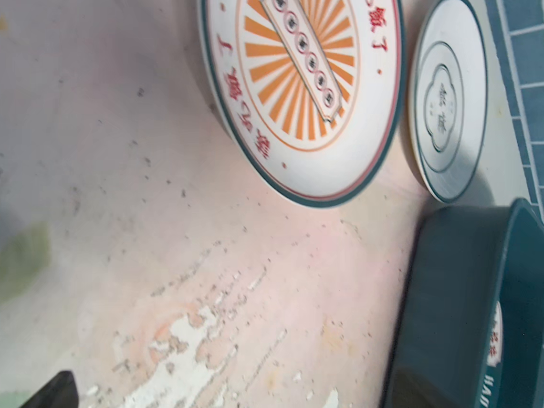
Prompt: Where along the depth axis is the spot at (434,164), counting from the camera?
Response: 341 millimeters

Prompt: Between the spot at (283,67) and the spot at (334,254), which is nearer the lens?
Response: the spot at (283,67)

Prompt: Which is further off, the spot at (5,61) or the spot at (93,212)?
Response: the spot at (93,212)

